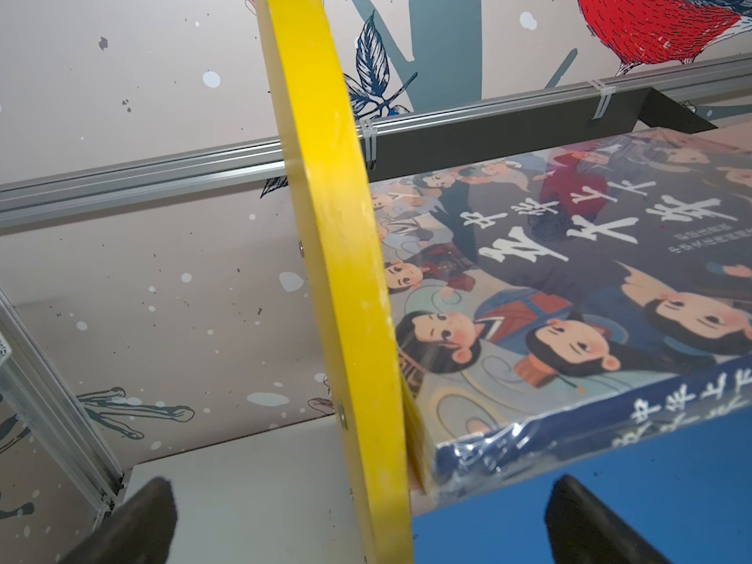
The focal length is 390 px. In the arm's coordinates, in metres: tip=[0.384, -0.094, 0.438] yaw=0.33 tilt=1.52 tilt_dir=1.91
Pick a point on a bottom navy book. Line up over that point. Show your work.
Bottom navy book: at (630, 284)
Spot straight below the gripper: (355, 496)
Gap right in the image ≈ 0.096 m
Gap up in the image ≈ 0.056 m
Image right, in the arm's axes = (cos(yaw), sin(yaw)) = (cos(0.33), sin(0.33)) = (0.946, 0.324)
Image up, in the arm's axes = (-sin(yaw), cos(yaw)) = (-0.324, 0.946)
Move = gap right × image right + gap up × image up = 0.096 × (0.946, 0.324) + 0.056 × (-0.324, 0.946) = (0.073, 0.084) m
New position = tip + move = (0.384, -0.094) + (0.073, 0.084) = (0.457, -0.010) m
Length of the move = √(0.073² + 0.084²) = 0.111 m
Already lined up (within 0.02 m)? 0.111 ≥ 0.02, so no
